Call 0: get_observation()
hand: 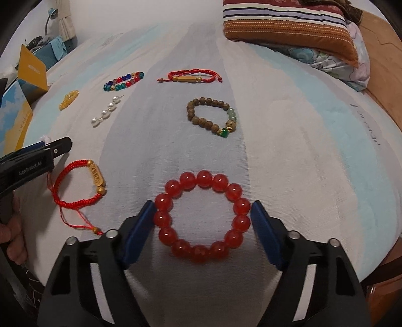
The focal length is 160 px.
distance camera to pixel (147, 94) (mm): 190
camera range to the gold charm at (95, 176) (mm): 114
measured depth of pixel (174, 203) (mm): 111
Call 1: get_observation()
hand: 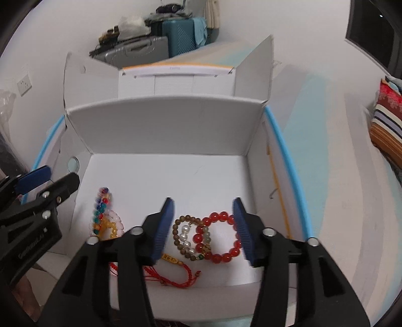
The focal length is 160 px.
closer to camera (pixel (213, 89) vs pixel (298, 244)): pixel (298, 244)
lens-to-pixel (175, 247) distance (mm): 190
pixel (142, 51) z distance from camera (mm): 622
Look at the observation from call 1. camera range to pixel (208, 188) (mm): 246
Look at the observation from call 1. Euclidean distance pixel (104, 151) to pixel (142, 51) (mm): 699
